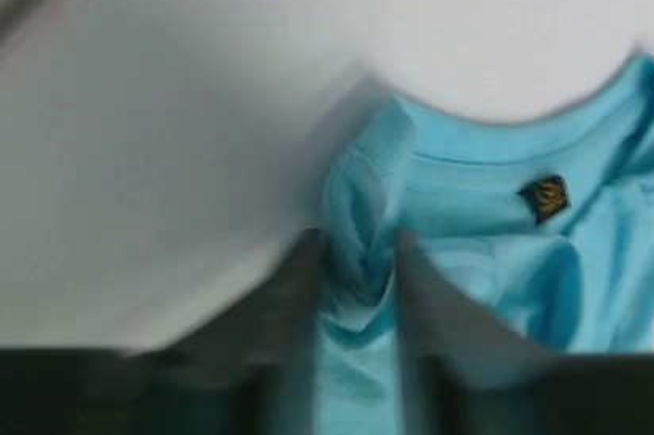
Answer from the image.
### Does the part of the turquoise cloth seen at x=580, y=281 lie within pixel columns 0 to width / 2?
no

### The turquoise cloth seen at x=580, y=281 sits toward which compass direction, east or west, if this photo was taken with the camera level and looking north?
east

